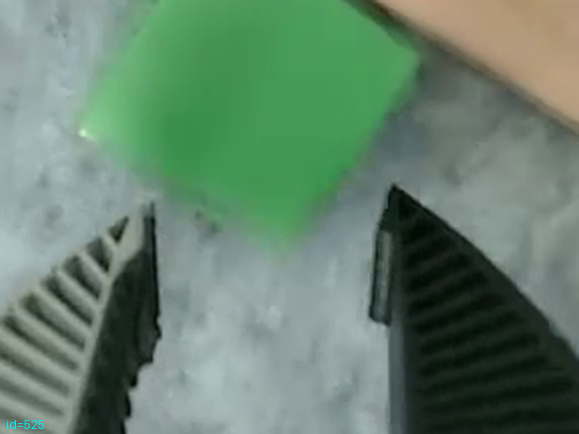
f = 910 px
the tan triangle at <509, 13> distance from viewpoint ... 4.8 in
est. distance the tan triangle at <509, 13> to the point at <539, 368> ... 1.9 in
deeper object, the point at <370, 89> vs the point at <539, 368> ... The point at <370, 89>
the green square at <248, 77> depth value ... 4.7 in
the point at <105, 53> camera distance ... 5.1 in
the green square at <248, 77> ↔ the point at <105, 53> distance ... 0.9 in
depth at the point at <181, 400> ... 5.8 in
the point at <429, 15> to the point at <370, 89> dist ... 0.5 in
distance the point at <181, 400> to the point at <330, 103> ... 2.2 in
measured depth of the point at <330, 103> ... 4.8 in
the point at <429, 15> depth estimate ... 4.8 in
